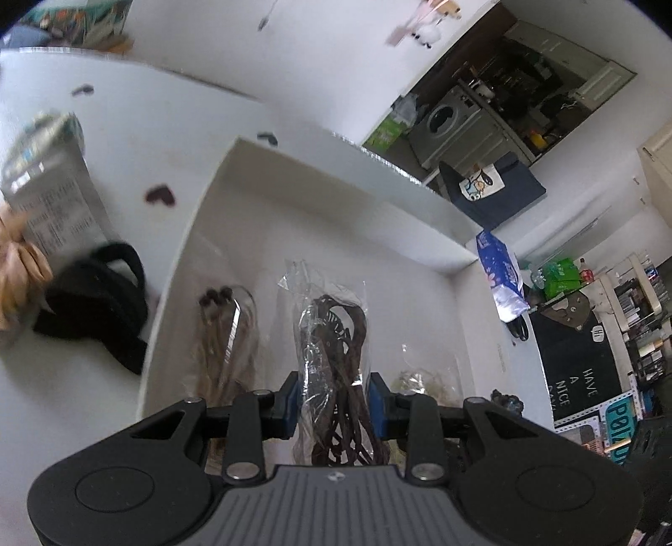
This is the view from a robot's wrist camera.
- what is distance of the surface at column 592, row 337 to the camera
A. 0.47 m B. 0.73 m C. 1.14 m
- C.
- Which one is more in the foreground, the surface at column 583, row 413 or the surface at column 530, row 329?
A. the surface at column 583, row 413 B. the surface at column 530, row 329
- B.
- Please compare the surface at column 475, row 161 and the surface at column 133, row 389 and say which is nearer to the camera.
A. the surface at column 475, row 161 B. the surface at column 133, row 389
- B.
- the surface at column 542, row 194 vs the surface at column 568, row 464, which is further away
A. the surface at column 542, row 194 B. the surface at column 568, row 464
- A.
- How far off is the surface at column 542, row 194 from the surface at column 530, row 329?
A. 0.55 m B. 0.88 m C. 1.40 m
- C.
